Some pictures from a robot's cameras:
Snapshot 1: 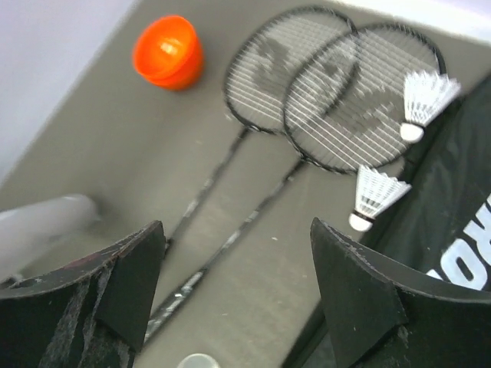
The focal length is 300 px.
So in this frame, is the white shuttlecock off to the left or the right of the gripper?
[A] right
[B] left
A
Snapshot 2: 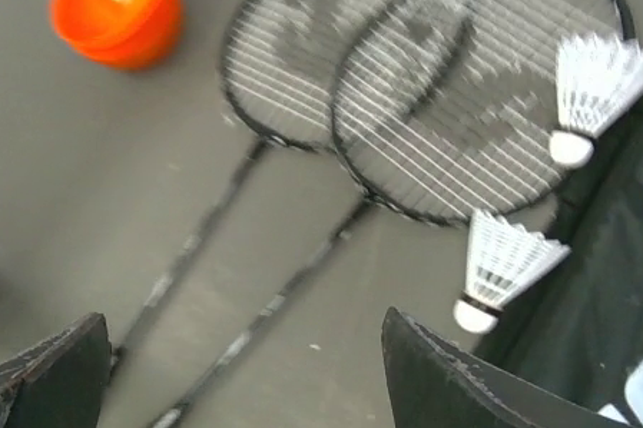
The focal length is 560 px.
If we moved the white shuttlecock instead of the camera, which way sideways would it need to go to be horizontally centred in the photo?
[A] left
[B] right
A
